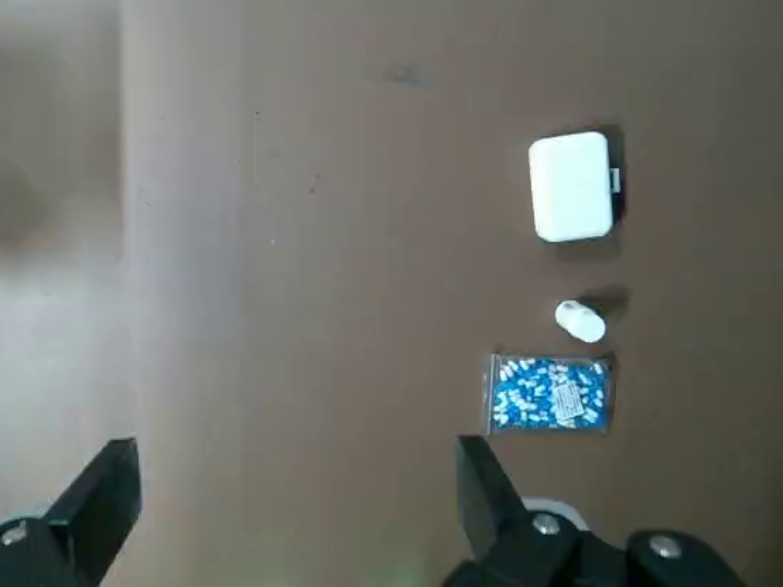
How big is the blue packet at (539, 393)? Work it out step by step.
Actual size ≈ 14.2 cm
Edge pixels: (488, 393), (612, 393)
Size in the image = 612 − 488 = 124 px
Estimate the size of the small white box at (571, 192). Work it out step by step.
Actual size ≈ 10.8 cm
Edge pixels: (567, 135), (576, 239)
Size in the image = √((576 − 567)² + (239 − 135)²) = 104 px
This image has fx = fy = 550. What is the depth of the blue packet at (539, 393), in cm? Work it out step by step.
Distance = focal length × actual size / size in the image = 550 × 14.2 / 124 = 63.0 cm
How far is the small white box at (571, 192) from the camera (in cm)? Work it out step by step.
Distance = focal length × actual size / size in the image = 550 × 10.8 / 104 = 57.1 cm
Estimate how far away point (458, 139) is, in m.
0.589
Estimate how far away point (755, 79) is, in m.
0.572
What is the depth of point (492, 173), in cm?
59.3
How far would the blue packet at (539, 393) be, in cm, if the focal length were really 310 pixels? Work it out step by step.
Distance = focal length × actual size / size in the image = 310 × 14.2 / 124 = 35.5 cm
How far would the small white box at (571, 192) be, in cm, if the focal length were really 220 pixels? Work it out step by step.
Distance = focal length × actual size / size in the image = 220 × 10.8 / 104 = 22.8 cm
